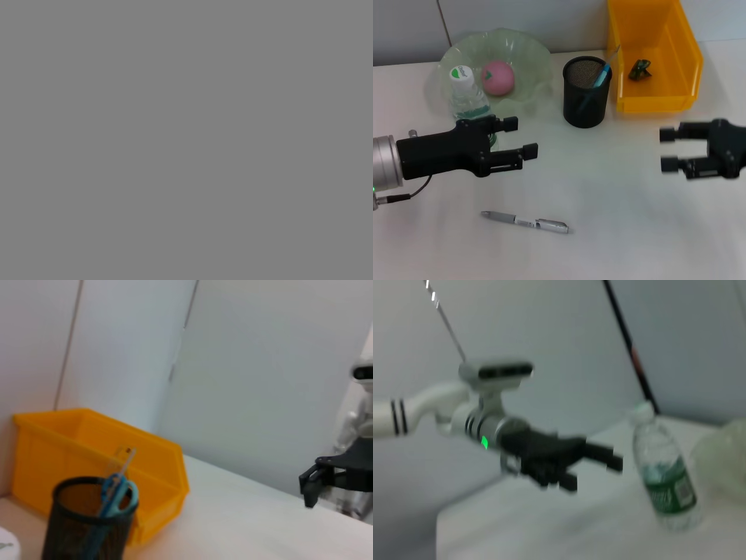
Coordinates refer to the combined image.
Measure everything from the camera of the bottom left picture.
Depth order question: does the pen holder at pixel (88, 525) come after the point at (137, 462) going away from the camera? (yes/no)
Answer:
No.
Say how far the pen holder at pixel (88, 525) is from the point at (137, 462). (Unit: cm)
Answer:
22.6 centimetres.
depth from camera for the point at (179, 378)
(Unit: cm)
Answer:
86.4 centimetres.
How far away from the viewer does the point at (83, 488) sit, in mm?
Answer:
376 millimetres.
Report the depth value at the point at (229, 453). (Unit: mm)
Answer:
853 millimetres.
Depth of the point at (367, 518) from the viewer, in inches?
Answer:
68.8 inches.
